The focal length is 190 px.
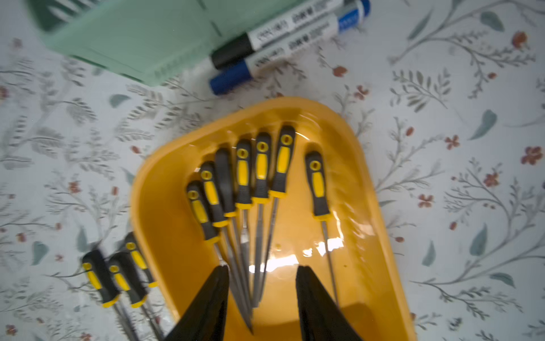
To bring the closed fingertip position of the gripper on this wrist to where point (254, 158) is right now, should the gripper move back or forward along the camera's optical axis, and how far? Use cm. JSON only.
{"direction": "forward", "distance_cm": 8.7}

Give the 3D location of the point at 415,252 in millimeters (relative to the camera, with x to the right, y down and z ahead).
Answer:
(154, 81, 194)

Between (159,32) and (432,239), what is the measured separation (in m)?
0.289

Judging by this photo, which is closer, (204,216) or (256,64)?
(256,64)

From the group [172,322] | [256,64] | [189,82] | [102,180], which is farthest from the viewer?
[172,322]

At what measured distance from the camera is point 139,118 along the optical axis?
7.75 inches

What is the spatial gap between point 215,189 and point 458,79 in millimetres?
238

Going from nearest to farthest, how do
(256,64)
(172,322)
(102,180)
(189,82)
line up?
(256,64), (189,82), (102,180), (172,322)

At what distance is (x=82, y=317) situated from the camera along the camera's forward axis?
0.783 feet

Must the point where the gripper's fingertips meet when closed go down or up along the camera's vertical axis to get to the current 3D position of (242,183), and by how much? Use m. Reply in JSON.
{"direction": "up", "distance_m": 0.036}

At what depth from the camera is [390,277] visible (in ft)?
0.431

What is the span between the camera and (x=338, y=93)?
0.583ft

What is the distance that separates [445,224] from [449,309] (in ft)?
0.289

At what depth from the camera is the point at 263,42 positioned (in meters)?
0.164

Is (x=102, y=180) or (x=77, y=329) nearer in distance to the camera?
(x=102, y=180)

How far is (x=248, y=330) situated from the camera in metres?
0.218

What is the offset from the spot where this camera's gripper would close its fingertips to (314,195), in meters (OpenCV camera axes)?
(0.047, -0.025, 0.086)

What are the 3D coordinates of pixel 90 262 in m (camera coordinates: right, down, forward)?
(-0.192, 0.099, 0.211)

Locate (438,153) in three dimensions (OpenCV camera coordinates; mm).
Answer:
(163, -11, 178)

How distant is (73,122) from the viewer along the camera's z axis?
0.666 ft

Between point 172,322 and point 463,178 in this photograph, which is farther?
point 172,322

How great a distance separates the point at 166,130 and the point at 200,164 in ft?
0.171

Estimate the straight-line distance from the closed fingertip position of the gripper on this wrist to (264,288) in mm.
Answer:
138

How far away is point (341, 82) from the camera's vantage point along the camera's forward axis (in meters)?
0.176

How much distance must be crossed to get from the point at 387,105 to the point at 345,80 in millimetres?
44

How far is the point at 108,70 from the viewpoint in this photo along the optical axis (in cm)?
14.0

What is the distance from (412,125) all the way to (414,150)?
22 millimetres
